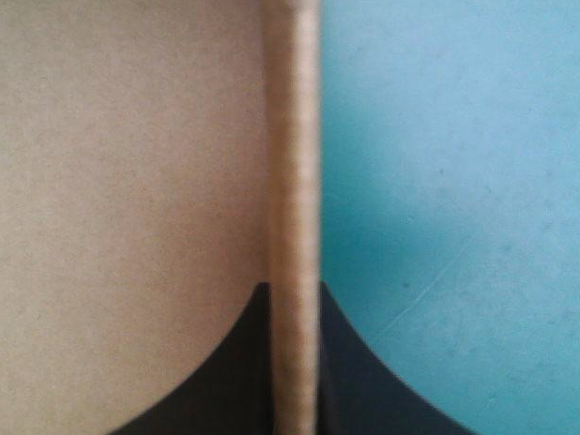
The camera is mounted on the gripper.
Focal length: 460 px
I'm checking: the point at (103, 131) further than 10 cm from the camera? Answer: Yes.
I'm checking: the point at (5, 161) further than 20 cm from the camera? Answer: No.
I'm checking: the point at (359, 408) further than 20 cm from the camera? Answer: No.
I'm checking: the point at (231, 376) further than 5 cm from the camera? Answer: Yes.
